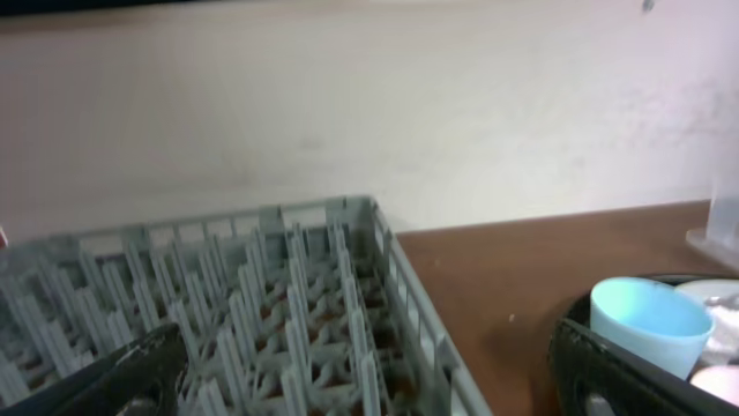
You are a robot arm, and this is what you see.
Quick one: is the blue cup located at column 650, row 319 leftward of the tool tip? Reply YES or NO.
NO.
After going 0.13 metres forward, am I still short of the blue cup located at column 650, row 319? Reply YES or NO.
YES.
